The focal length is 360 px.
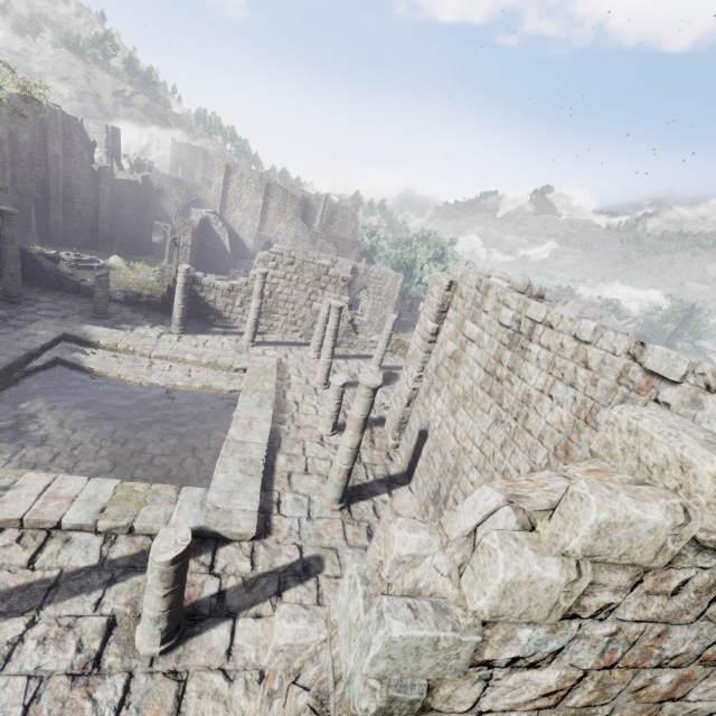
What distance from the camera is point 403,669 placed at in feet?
5.85

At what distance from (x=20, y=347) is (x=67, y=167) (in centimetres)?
3386

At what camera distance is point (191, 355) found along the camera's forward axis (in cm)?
1542

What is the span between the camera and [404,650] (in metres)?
1.73

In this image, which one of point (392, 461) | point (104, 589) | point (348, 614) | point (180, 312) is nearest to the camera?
point (348, 614)

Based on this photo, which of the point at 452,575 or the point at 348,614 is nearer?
the point at 452,575

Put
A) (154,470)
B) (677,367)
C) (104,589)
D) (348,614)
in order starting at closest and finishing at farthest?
(348,614)
(677,367)
(104,589)
(154,470)

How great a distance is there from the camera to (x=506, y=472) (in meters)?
7.77

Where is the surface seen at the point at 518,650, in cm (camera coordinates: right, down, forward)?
(86, 158, 193)

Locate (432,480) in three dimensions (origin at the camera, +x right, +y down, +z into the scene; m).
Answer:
(2.20, 3.62, 10.57)

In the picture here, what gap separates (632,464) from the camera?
2066mm

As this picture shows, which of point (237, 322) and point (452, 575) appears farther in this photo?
point (237, 322)

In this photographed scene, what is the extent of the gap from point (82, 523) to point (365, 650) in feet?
26.4

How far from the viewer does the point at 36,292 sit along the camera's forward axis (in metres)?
17.6

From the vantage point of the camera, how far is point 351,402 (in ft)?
52.3

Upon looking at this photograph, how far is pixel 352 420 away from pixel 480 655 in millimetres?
7204

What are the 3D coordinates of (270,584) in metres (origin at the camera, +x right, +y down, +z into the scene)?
(-1.83, 4.73, 7.48)

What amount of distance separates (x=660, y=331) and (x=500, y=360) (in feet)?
219

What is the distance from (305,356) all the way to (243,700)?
14750 mm

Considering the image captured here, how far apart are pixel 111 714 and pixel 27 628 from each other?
2.01 metres

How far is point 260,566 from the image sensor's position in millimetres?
7773

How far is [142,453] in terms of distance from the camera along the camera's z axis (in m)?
10.2

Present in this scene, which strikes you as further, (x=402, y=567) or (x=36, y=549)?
(x=36, y=549)
